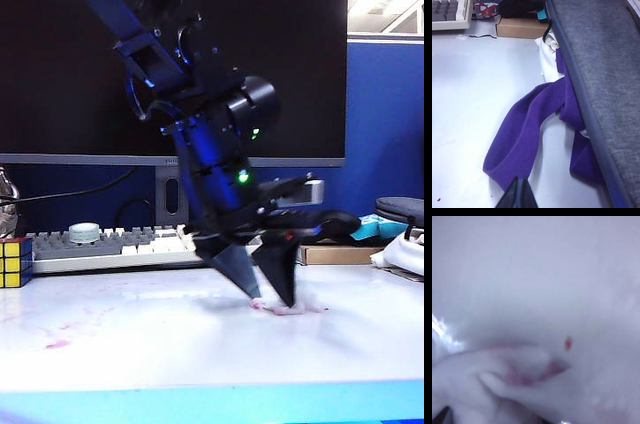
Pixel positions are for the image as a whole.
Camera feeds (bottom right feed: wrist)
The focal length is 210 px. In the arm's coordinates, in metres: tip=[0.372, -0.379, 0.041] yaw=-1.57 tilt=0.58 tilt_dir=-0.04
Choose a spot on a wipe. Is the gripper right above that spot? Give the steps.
Wipe: pixel (501, 385)
Spot straight below the gripper: (493, 408)
Gap right in the image ≈ 0.004 m
Gap up in the image ≈ 0.011 m
Image right, in the arm's axes = (cos(yaw), sin(yaw)) = (cos(-1.57), sin(-1.57)) = (0.001, -1.000)
Image up, in the arm's axes = (-sin(yaw), cos(yaw)) = (1.000, 0.001)
Move = gap right * image right + gap up * image up = 0.004 * (0.001, -1.000) + 0.011 * (1.000, 0.001) = (0.011, -0.004) m
Target = tip + move = (0.372, -0.379) + (0.011, -0.004) = (0.383, -0.383) m
Length of the move = sqrt(0.011^2 + (-0.004)^2) = 0.012 m
Lined up (within 0.02 m)? 0.012 < 0.02, so yes
